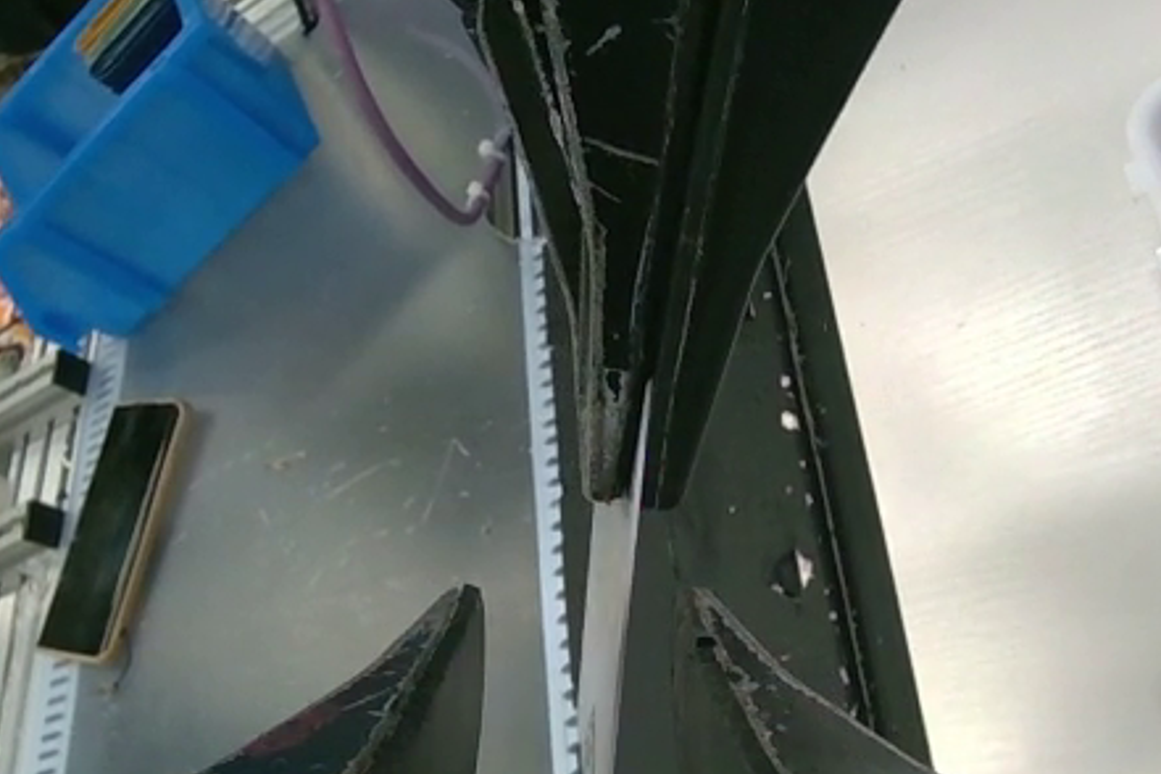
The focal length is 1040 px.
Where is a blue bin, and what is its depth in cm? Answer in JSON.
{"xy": [143, 130], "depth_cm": 61.3}
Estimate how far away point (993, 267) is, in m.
0.398
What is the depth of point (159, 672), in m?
0.578
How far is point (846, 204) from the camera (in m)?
0.447
